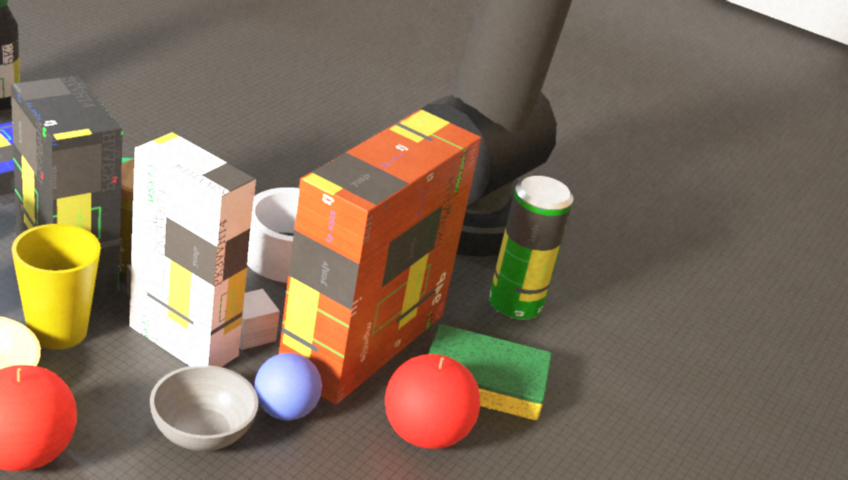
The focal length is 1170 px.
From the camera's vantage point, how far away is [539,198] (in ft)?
3.417

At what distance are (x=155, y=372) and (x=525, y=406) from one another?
1.021 ft

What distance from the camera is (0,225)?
3.615ft

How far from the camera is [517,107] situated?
1.122 m

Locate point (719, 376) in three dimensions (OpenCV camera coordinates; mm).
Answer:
(276, 127, 1092)

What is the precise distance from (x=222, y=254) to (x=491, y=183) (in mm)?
320

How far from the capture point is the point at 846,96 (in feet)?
5.516

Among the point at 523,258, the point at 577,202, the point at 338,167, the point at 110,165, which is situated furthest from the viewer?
the point at 577,202

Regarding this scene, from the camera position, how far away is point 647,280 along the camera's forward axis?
1205mm

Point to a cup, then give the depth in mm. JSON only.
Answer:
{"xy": [56, 291], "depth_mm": 931}

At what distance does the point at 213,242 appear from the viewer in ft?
2.962

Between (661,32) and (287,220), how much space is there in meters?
0.834

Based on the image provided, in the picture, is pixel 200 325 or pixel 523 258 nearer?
pixel 200 325

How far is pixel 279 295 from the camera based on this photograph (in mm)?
1084

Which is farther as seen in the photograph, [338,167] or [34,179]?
[34,179]

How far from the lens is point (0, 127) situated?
1.193m

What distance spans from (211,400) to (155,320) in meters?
0.094

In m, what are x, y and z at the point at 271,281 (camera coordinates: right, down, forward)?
(-0.143, 0.039, 1.099)

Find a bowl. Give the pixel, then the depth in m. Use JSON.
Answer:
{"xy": [203, 407], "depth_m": 0.940}
